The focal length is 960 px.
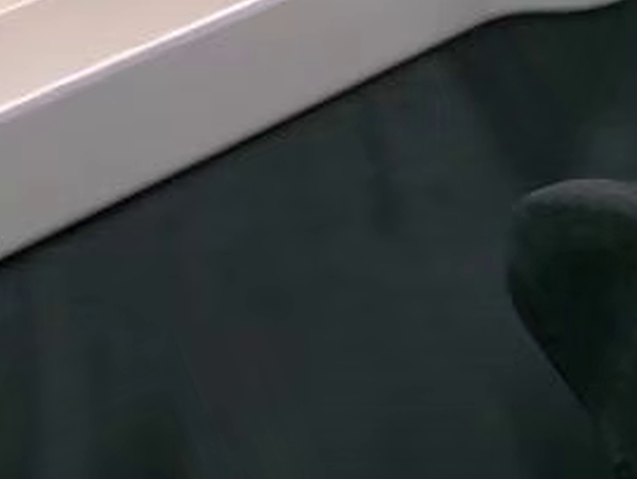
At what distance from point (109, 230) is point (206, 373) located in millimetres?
53

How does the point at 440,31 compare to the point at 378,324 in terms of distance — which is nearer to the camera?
the point at 378,324

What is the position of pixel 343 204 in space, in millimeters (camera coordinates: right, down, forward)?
(5, -8, 210)

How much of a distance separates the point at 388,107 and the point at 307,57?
0.092 ft

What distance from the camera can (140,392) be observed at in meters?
0.172

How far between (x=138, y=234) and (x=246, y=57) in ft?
0.152

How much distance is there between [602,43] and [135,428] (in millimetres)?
149

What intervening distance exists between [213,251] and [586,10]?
12.1 cm

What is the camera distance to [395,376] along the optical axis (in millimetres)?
167

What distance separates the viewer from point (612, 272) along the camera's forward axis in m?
0.089

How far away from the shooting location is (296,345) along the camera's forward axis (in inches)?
6.97

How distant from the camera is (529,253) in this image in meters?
0.101

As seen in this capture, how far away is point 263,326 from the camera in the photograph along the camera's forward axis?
182mm

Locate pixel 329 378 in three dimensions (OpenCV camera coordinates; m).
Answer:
(0.001, 0.023, 0.169)

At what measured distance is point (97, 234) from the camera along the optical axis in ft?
0.694

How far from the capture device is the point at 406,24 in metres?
0.236

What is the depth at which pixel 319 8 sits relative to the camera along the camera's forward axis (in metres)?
0.218

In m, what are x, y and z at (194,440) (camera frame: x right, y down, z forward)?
(-0.021, 0.033, 0.163)

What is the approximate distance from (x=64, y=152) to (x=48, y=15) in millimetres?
40
